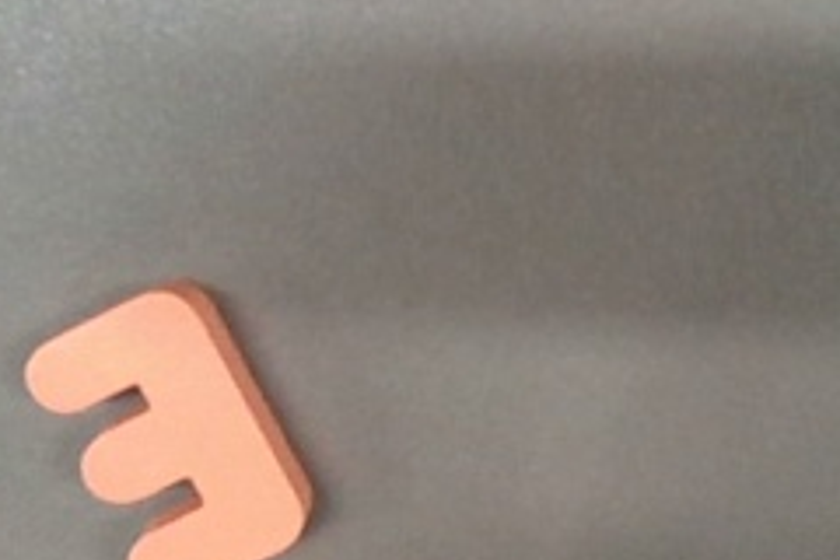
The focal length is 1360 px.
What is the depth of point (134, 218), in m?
0.149
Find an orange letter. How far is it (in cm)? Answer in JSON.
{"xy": [201, 432], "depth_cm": 14.5}
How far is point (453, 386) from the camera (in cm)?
15.1
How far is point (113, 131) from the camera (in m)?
0.148
